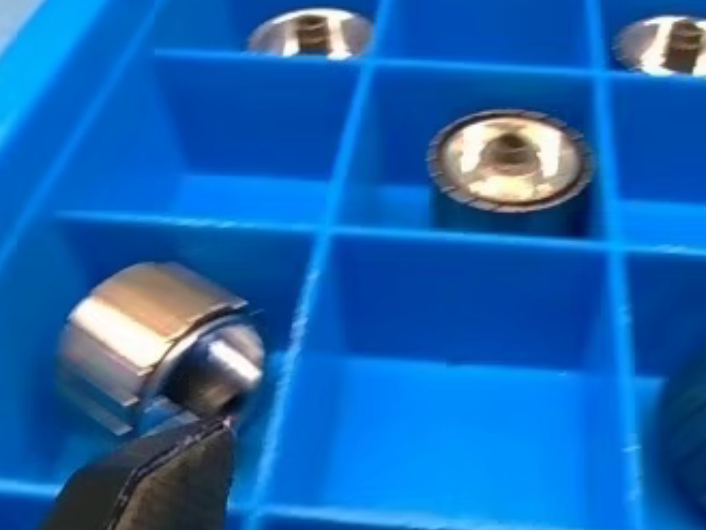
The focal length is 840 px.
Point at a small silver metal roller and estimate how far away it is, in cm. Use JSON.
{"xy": [159, 340], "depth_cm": 13.5}
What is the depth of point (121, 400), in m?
0.133
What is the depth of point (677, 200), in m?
0.204
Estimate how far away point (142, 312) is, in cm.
13.8
